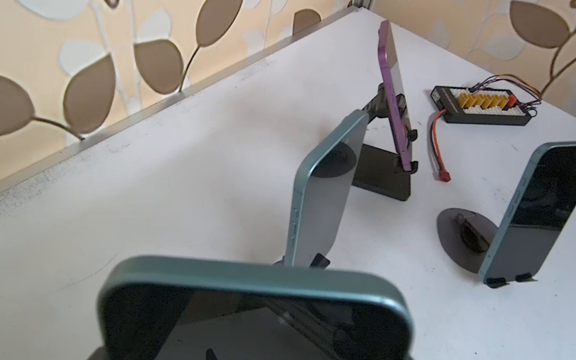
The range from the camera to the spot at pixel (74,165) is 388 millimetres.
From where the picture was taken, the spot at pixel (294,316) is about 76 millimetres away.
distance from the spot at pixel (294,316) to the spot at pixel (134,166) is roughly 384 millimetres
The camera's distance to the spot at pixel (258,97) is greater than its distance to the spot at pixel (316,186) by 325 millimetres.
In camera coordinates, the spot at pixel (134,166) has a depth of 406 millimetres.
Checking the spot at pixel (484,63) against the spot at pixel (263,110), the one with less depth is the spot at pixel (263,110).
